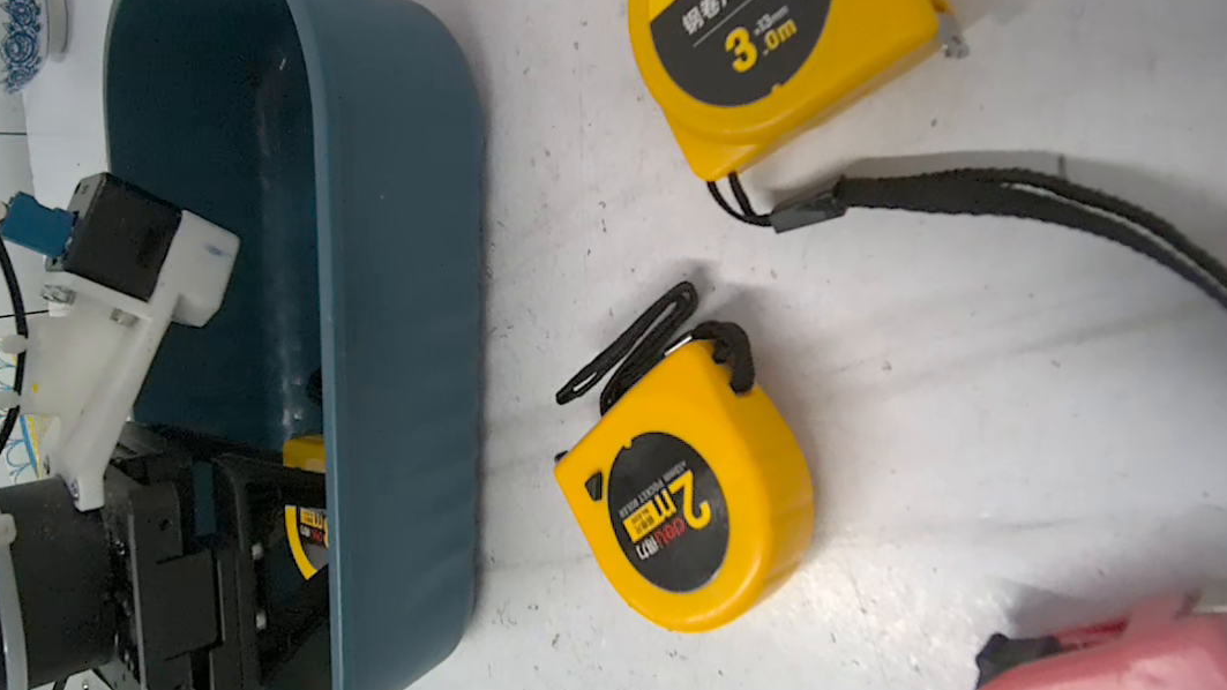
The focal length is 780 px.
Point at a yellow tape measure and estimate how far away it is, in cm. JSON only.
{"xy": [682, 479], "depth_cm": 17.8}
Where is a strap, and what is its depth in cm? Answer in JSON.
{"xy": [1035, 196], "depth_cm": 13.5}
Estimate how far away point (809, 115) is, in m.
0.151
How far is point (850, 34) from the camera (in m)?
0.139
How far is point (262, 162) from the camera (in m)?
0.331
